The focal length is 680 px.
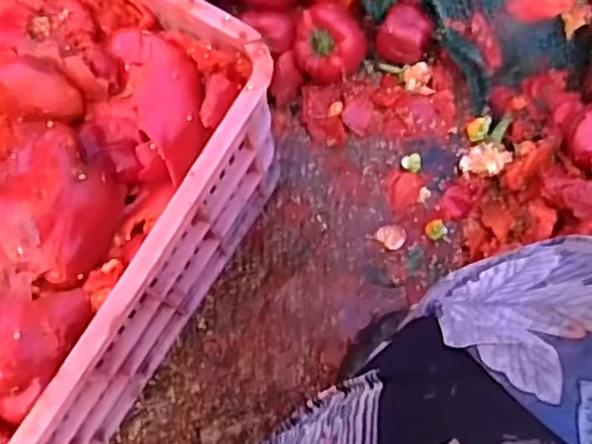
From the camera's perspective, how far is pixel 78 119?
1.796 feet

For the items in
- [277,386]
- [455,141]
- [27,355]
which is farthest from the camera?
[455,141]

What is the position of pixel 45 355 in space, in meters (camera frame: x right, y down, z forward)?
(-0.181, 0.097, 0.498)

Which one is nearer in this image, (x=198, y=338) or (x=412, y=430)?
(x=412, y=430)

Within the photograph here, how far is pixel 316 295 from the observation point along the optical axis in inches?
30.91

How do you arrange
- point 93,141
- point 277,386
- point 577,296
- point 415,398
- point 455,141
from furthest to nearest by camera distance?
1. point 455,141
2. point 277,386
3. point 93,141
4. point 415,398
5. point 577,296

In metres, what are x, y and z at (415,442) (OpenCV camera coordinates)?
(0.057, 0.106, 0.329)

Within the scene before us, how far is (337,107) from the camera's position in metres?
0.823

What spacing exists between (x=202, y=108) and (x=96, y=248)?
145mm

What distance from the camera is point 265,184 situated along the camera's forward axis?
787 mm

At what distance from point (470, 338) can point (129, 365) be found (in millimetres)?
425

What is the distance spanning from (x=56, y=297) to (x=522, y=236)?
507 millimetres

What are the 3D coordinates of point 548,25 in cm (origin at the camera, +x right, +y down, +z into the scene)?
(30.2, -23.5, 80.3)

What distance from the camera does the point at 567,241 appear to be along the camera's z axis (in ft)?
1.141

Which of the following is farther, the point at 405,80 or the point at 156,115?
the point at 405,80

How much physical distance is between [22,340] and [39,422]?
0.192 feet

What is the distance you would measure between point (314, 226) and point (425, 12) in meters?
0.299

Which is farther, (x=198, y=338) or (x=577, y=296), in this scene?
(x=198, y=338)

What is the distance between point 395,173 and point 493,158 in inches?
4.56

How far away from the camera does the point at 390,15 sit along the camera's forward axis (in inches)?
32.66

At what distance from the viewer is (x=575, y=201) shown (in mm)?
744

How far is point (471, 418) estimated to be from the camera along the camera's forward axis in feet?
1.037

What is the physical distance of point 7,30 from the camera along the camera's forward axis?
0.549m
